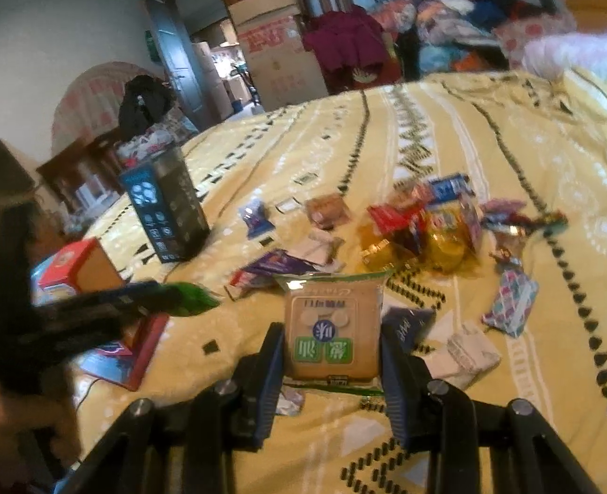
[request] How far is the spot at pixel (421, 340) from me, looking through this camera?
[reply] 23.8 cm
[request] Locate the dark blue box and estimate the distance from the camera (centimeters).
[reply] (165, 209), 42.0 cm
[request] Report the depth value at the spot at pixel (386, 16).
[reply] 115.4 cm
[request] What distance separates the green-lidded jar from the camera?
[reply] I don't see any green-lidded jar in this image.
